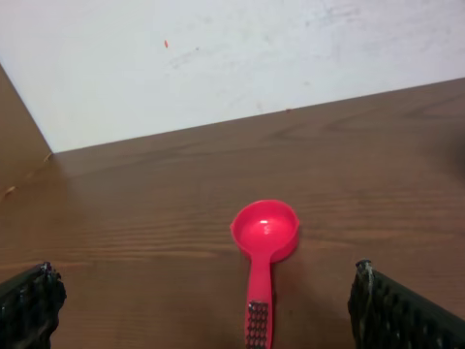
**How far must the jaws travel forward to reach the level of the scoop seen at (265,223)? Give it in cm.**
roughly 20.3 cm

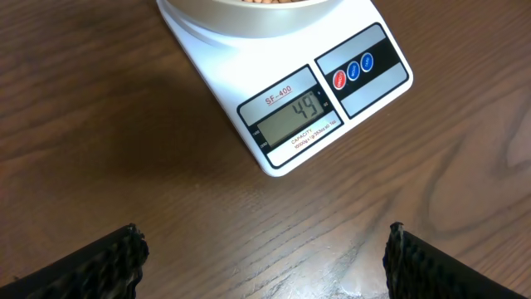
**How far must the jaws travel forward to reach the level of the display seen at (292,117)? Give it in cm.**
roughly 12.5 cm

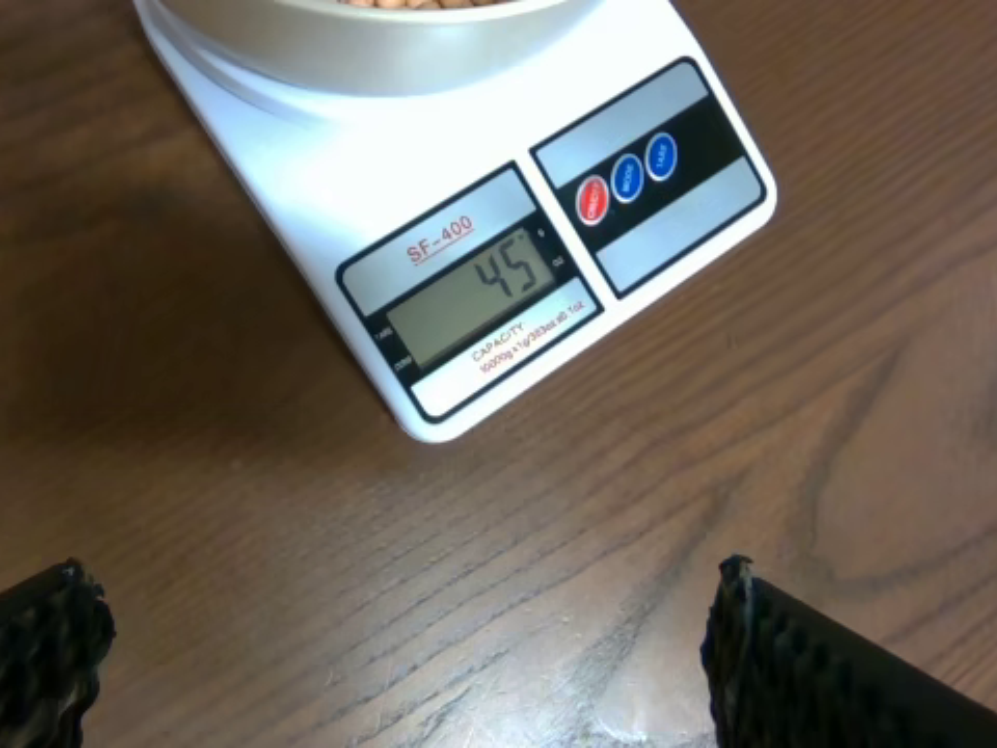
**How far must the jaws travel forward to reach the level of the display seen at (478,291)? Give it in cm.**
roughly 12.5 cm

